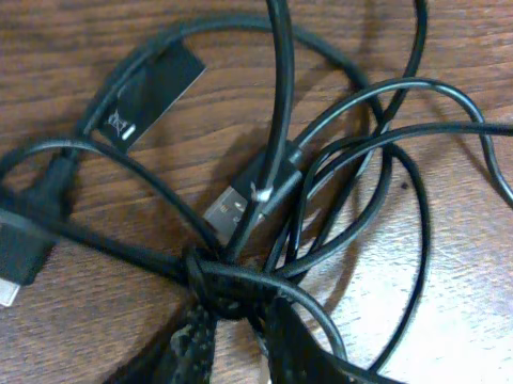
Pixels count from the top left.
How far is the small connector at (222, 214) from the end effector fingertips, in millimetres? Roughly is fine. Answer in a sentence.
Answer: Distance from the claw tips to the small connector at (222, 214) is estimated at 30 mm.
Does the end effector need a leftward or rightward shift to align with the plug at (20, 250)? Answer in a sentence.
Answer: With respect to the fingers, the plug at (20, 250) is located on the left.
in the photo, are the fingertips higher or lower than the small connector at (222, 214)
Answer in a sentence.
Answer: The fingertips are lower in the photo.
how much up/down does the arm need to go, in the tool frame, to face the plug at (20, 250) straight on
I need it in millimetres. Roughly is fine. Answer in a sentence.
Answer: According to the wrist camera, the plug at (20, 250) sits relative to the claw's center line at 18 mm up.
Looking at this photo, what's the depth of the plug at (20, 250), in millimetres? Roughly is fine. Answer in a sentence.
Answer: From the lens, the plug at (20, 250) is about 91 mm away.
